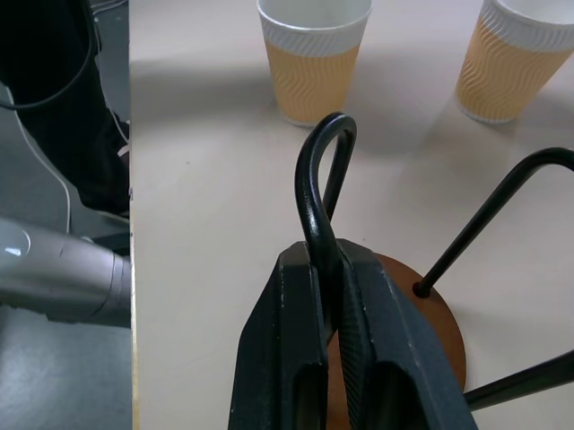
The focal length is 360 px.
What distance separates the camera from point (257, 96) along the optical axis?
0.307 metres

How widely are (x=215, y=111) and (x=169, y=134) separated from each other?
1.73 inches

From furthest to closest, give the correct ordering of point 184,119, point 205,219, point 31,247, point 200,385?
point 31,247 → point 184,119 → point 205,219 → point 200,385

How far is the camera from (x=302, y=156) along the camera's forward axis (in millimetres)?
91

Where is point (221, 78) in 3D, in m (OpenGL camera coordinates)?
(-0.054, 0.124, -0.319)

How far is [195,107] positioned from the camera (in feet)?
0.989

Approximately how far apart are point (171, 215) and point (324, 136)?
0.588 ft

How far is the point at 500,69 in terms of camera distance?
249 mm

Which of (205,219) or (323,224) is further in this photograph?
(205,219)

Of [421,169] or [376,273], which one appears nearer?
[376,273]

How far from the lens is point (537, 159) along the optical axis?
115 mm

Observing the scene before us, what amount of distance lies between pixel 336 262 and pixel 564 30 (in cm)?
24.2

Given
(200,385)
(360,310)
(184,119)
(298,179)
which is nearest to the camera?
(360,310)

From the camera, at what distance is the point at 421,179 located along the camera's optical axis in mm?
261

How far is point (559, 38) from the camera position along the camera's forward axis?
0.217 m

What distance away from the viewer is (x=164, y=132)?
28.7 centimetres

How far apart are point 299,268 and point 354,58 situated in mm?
216

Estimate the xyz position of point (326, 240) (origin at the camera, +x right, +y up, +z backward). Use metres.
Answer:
(0.010, -0.006, -0.080)

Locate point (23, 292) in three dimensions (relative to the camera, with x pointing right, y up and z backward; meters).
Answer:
(-0.251, -0.076, -0.340)

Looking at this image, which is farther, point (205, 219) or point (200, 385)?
point (205, 219)

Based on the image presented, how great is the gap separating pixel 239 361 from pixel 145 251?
7.40 inches

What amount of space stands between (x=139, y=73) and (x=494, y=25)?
288 mm

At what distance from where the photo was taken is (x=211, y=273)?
22.5cm
